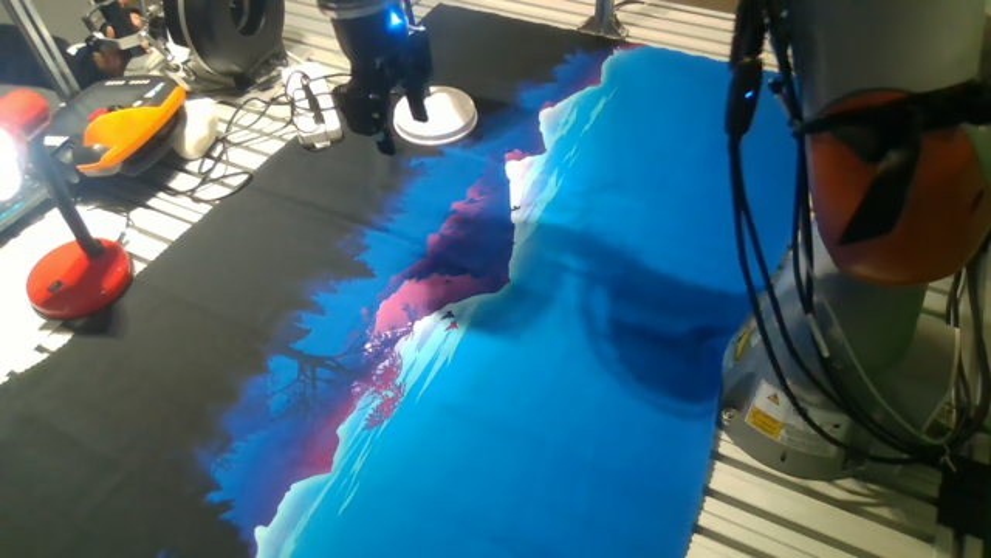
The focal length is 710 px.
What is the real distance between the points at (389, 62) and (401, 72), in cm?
2.4
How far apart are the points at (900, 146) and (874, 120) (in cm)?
2.4
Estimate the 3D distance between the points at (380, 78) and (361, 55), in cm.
3.9
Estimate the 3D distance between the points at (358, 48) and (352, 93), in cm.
4.5
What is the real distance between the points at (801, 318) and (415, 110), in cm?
48.5
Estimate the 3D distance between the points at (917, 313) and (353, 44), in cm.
55.7
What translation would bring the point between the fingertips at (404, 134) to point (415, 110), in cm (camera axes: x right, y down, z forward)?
1.2, -3.0, 1.0
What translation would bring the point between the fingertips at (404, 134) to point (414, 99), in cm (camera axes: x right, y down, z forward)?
1.1, -4.0, -0.2
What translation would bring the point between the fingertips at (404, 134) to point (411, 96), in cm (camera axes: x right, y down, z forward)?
0.8, -4.3, -0.3
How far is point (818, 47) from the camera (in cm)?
48.6
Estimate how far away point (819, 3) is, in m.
0.471
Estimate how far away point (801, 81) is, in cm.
51.1
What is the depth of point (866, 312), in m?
0.548
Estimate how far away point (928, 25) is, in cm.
44.1
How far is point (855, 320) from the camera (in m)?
0.651
